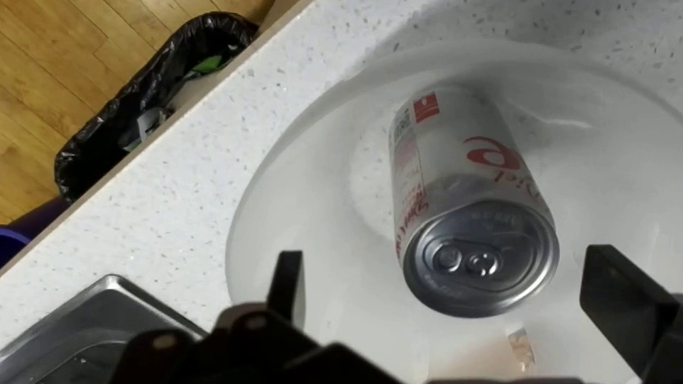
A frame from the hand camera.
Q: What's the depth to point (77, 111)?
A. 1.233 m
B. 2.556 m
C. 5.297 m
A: A
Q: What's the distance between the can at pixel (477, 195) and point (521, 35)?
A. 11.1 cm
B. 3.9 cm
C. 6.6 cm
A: A
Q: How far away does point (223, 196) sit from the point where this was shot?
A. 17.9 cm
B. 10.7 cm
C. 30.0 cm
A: C
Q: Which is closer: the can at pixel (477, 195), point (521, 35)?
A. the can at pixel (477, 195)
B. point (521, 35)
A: A
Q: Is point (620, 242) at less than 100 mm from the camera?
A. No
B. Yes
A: A
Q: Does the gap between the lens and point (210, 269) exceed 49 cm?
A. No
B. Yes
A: A
